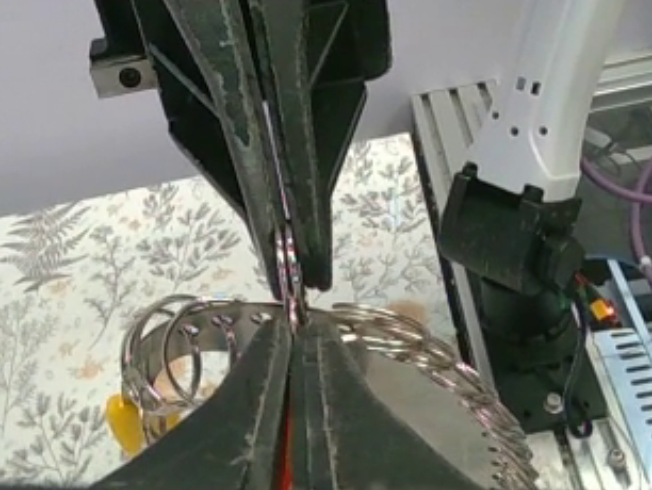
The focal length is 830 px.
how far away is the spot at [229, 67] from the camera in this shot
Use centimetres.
Estimated at 15.6 cm.
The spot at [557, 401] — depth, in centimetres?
That's 58.4 cm.
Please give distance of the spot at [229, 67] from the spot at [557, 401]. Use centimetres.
I'd say 48.6 cm.
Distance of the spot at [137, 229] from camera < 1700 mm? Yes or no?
yes
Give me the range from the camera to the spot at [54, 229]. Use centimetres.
Depth: 84.8 cm.
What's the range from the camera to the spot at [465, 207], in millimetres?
Roughly 551 mm.
